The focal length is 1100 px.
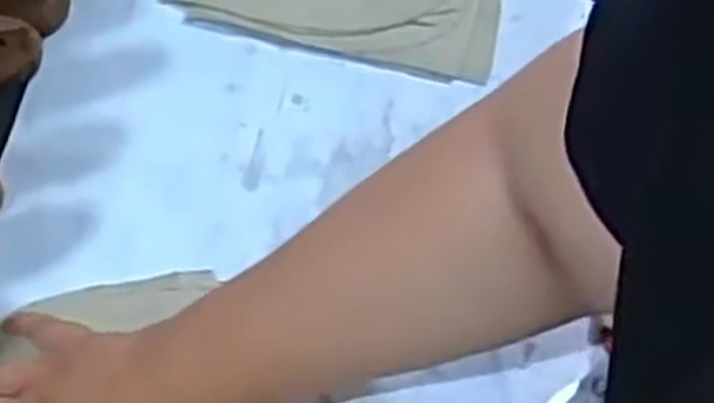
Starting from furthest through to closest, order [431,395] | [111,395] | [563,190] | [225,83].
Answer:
[225,83] → [431,395] → [111,395] → [563,190]

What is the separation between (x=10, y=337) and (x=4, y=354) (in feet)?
0.043

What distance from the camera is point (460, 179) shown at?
0.477 m

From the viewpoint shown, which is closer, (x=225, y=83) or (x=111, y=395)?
(x=111, y=395)

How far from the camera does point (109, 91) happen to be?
732mm

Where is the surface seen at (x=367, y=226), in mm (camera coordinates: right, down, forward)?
(5, 11, 500)

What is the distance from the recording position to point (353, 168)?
2.319 ft

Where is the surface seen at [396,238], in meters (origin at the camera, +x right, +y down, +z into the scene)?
(0.017, 0.017, 0.495)

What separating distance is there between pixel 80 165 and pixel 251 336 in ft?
0.755

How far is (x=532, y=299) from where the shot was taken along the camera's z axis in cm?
49.4

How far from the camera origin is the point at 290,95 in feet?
2.385

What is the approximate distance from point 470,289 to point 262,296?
4.05 inches

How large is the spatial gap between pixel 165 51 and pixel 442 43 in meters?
0.187

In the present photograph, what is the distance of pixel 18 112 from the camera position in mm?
715

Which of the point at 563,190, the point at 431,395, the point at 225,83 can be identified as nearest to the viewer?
the point at 563,190

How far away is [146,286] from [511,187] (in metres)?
0.282

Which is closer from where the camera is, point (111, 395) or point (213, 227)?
point (111, 395)

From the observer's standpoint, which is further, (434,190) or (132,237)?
(132,237)

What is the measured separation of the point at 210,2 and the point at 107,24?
7.2 centimetres

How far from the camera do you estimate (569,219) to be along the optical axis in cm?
47.1

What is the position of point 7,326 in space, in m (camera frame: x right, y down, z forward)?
(-0.210, 0.075, 0.650)

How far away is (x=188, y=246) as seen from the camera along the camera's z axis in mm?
690

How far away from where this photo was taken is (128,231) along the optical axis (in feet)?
2.269
